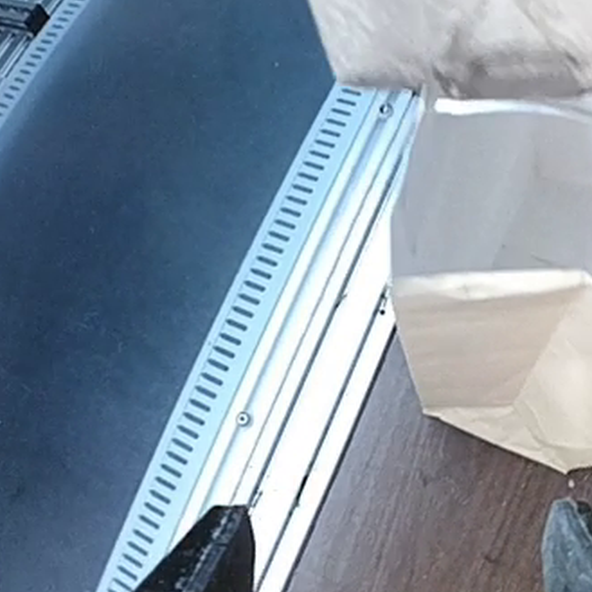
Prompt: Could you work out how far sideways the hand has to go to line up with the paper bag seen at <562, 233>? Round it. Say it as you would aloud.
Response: Right twelve centimetres

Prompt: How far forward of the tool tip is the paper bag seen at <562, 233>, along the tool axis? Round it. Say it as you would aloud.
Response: Thirty-two centimetres

